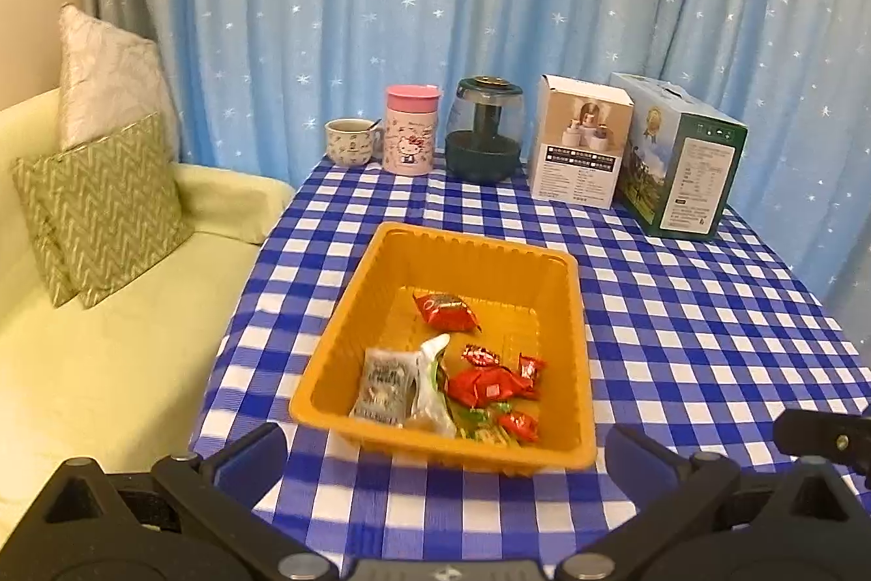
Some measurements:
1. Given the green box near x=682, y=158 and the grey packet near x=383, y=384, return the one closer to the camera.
The grey packet.
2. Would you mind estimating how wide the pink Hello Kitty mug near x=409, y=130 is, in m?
0.082 m.
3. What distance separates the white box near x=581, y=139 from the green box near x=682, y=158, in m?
0.159 m.
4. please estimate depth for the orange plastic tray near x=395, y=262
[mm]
521 mm.
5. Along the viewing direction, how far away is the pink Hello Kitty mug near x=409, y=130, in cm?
74.0 cm.
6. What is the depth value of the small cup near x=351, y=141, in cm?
75.4 cm.
